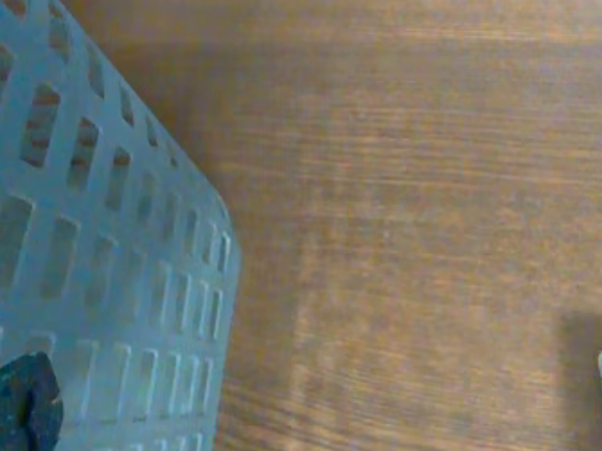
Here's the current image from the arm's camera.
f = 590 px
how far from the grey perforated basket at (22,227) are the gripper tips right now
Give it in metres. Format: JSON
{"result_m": 0.117}
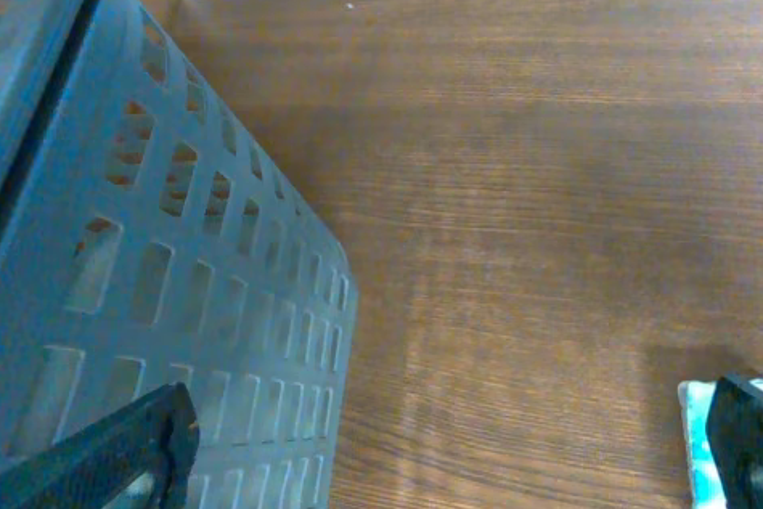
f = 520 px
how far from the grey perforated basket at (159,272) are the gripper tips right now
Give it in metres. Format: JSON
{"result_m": 0.117}
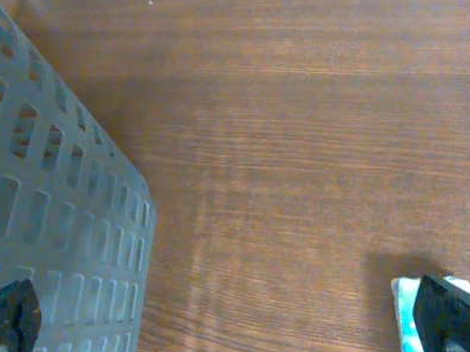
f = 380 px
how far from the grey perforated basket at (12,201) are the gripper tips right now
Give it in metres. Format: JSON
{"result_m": 0.118}
